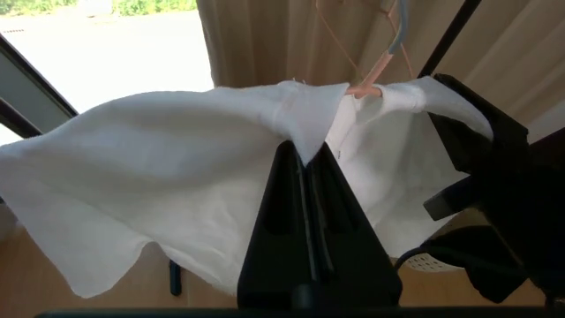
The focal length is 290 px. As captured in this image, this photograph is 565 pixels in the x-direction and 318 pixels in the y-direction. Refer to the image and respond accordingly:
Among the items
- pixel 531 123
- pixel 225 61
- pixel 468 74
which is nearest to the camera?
pixel 225 61

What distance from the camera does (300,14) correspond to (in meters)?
0.68

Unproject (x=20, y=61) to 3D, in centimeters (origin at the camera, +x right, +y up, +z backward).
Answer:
(-78.3, 29.5, -86.9)

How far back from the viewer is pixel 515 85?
1.05 m

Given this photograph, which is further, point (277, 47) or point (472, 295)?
point (472, 295)

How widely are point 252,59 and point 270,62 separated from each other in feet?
0.17

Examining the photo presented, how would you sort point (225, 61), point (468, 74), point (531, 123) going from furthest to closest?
1. point (531, 123)
2. point (468, 74)
3. point (225, 61)

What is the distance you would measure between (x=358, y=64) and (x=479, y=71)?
0.44 metres

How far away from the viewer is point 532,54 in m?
0.92

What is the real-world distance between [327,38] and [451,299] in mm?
1247

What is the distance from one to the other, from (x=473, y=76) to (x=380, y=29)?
0.45 meters

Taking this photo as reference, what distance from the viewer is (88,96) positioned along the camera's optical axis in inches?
42.03

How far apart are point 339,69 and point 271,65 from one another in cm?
20.8

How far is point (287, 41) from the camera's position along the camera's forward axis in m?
0.72

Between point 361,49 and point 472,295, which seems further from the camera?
point 472,295

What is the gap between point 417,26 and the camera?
2.461ft

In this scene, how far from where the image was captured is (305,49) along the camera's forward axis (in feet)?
2.51

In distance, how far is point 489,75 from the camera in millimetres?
972

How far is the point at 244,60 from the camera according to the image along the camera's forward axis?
0.73m

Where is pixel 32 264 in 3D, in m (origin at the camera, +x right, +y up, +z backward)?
(-1.079, -0.461, -1.252)

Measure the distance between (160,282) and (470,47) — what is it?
4.727ft

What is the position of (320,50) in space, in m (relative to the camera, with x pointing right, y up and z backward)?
(0.112, 0.295, -0.784)

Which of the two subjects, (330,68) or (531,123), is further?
(531,123)
